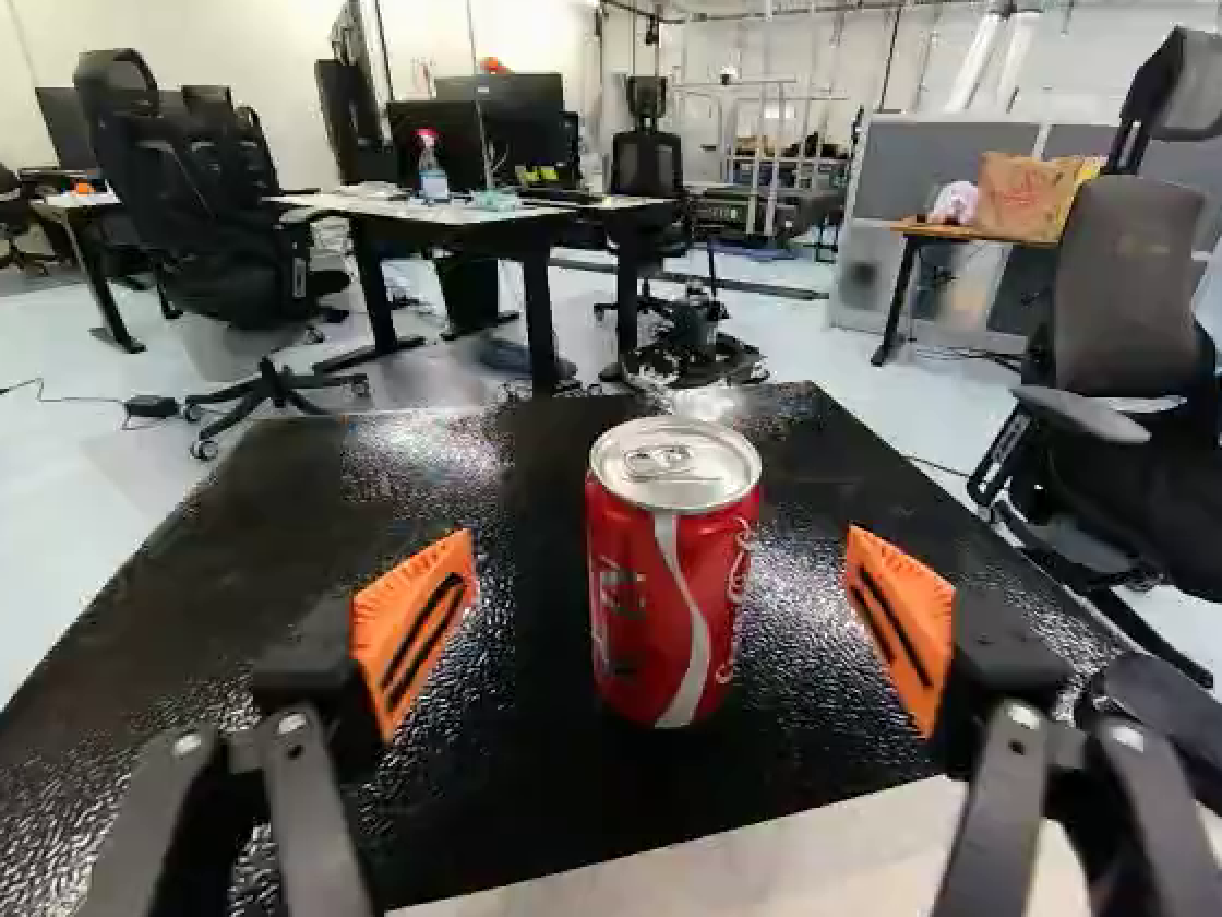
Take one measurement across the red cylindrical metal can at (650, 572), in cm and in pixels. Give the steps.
Actual size ~ 5.0 cm
Opposite edges: (588, 572), (747, 572)
Apparent size = 747 - 588 = 159 px
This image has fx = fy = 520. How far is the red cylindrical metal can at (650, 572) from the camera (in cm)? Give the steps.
Depth = focal length * actual size / apparent size = 520 * 5.0 / 159 = 16.4 cm
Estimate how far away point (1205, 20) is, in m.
5.15
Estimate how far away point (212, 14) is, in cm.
415.8
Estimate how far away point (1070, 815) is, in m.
0.09
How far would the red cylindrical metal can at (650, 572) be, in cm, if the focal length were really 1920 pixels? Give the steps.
Depth = focal length * actual size / apparent size = 1920 * 5.0 / 159 = 60.4 cm
